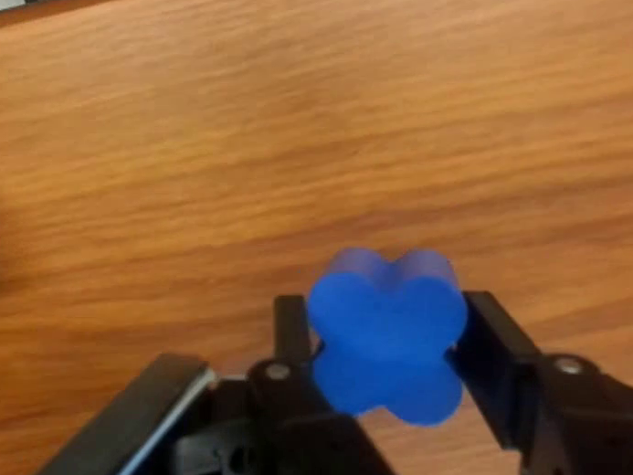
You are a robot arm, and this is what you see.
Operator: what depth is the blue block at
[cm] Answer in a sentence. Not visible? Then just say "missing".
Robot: The estimated depth of the blue block from the camera is 16.7 centimetres.
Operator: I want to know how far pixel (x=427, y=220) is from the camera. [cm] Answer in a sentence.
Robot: Looking through the camera, pixel (x=427, y=220) is about 25.5 centimetres away.
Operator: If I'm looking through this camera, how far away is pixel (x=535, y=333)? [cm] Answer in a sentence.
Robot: Pixel (x=535, y=333) sits 26.6 centimetres from the camera.
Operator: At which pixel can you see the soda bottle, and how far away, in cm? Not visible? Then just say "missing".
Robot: missing
